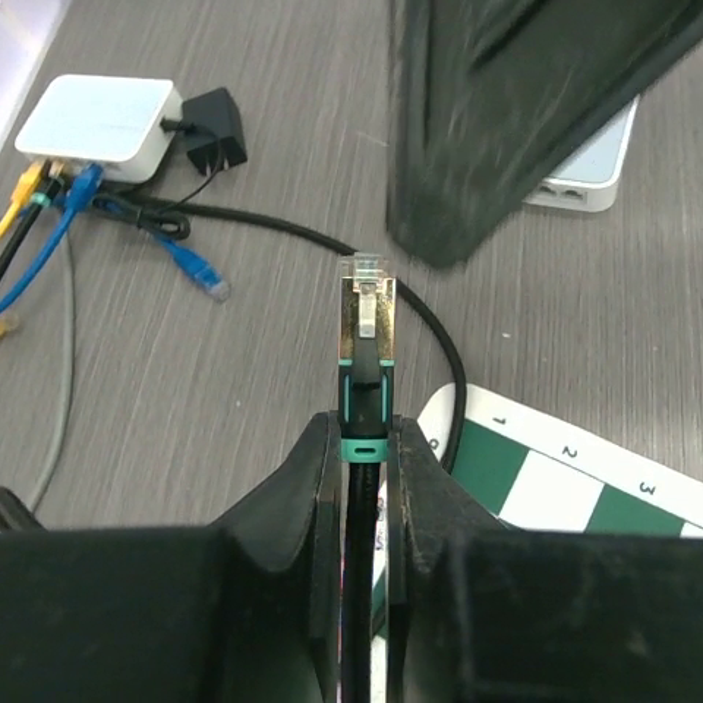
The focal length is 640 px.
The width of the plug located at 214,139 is 0.041 metres.
